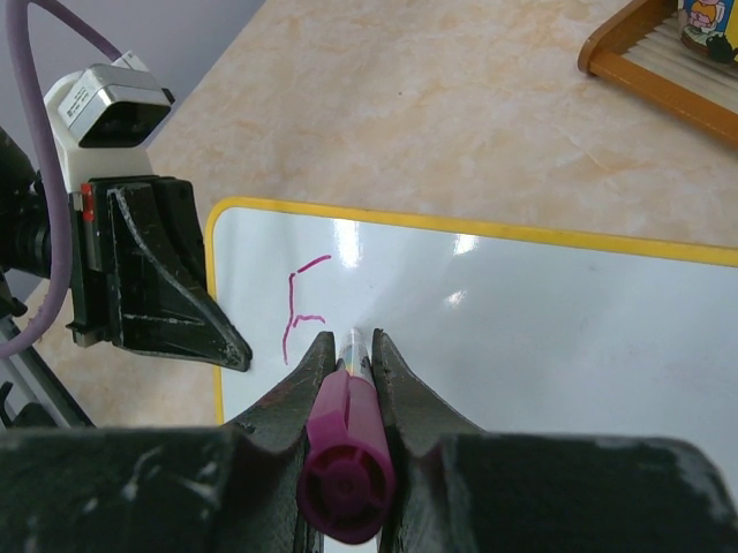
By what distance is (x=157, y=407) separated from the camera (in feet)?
1.458

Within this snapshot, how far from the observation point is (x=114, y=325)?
271mm

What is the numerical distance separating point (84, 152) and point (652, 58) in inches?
17.77

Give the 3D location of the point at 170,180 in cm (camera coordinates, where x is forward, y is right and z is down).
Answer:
(27.8, -12.3, -6.2)

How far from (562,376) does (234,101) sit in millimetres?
570

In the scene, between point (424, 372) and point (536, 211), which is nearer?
point (424, 372)

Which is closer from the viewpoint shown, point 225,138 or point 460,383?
point 460,383

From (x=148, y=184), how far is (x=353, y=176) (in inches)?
9.62

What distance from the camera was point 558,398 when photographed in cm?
18.4

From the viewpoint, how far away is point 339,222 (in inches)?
8.56

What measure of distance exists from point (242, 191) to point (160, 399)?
24.4 cm

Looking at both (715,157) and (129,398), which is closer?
(715,157)

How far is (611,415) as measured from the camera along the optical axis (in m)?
0.176

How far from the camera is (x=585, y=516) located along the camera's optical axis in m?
0.033

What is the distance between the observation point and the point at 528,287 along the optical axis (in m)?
0.181

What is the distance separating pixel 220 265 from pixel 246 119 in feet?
1.259

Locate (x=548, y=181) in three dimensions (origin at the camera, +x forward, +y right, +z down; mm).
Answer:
(387, 154, -85)

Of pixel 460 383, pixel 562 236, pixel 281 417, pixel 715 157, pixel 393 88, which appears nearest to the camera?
pixel 281 417

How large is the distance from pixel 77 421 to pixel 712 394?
0.560m

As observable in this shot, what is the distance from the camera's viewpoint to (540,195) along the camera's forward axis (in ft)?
1.264

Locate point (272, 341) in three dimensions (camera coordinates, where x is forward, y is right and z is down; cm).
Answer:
(25.5, -5.4, 3.4)

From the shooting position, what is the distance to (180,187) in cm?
27.8

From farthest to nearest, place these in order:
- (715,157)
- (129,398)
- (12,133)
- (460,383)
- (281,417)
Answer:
(12,133)
(129,398)
(715,157)
(460,383)
(281,417)
